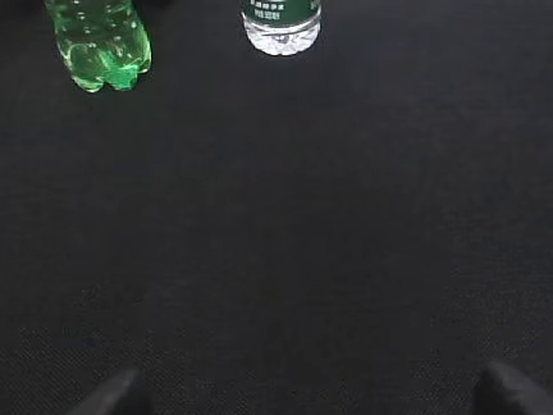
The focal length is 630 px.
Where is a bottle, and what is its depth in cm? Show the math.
Pixel: (103, 39)
Endpoints: (58, 46), (150, 46)
Size in pixels = 150 - 58 = 92 px
Physical size ≈ 5.5 cm
Depth = focal length · physical size / size in pixels = 630 · 5.5 / 92 = 37.7 cm
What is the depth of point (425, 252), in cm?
32.8
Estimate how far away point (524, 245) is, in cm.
32.9
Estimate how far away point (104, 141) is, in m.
0.389
